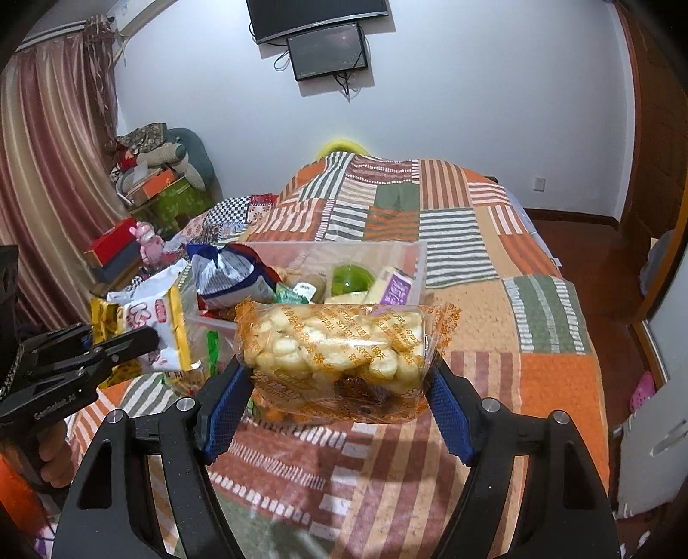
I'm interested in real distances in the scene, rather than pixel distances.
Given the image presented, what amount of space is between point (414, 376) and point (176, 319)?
170 mm

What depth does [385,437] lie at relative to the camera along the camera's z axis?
0.184 metres

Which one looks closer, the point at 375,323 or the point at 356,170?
the point at 375,323

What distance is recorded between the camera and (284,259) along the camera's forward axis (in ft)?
1.153

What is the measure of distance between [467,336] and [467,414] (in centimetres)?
18.5

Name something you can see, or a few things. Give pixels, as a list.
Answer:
- clear popcorn pack [340, 344]

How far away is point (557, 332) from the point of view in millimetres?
199

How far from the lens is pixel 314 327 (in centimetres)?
9.8

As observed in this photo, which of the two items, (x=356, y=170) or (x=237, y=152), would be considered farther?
(x=237, y=152)

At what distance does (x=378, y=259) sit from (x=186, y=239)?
1.077m

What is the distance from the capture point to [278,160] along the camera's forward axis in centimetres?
152.4

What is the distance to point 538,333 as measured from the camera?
20.5 centimetres

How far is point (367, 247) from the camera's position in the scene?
0.989ft

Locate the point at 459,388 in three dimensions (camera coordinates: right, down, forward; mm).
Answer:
(43, 36, 81)

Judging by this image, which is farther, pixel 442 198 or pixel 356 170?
pixel 356 170

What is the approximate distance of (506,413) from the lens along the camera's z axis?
6.4 cm

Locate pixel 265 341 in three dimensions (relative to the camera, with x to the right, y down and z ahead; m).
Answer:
(-0.027, 0.021, 0.098)

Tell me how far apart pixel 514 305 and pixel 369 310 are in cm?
22.7
